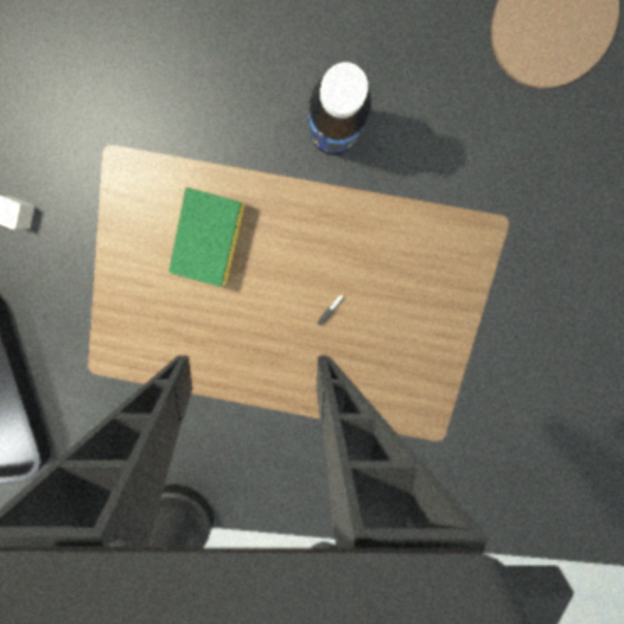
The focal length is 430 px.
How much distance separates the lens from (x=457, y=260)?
0.447 meters

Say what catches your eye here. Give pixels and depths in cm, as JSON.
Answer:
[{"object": "plug", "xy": [329, 311], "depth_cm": 44.8}, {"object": "bottle", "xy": [339, 103], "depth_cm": 29.8}, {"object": "coaster", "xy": [555, 19], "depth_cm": 40.4}, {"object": "sponge", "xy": [206, 236], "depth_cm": 41.4}, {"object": "cube", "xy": [12, 213], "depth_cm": 40.9}]

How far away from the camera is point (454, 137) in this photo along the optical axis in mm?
425

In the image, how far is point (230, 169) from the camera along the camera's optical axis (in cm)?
42.7

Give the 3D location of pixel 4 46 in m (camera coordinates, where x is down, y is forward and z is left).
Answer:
(-0.255, 0.403, 0.299)

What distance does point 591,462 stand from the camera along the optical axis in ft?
1.613

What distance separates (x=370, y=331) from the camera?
46.0 cm

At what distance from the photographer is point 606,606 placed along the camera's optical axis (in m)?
1.503

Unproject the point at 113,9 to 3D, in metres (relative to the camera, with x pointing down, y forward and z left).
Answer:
(-0.281, 0.399, 0.187)

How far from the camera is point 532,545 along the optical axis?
20.17 inches

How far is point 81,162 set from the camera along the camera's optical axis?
424mm
